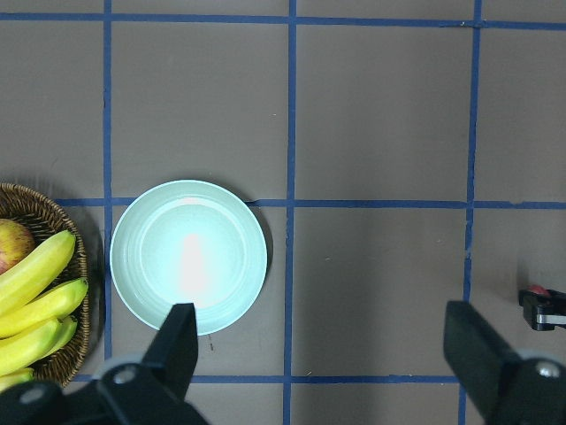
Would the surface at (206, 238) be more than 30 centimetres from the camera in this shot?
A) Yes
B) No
A)
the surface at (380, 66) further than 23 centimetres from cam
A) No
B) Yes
B)
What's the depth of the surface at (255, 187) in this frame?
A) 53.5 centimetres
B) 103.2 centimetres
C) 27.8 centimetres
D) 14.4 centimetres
A)
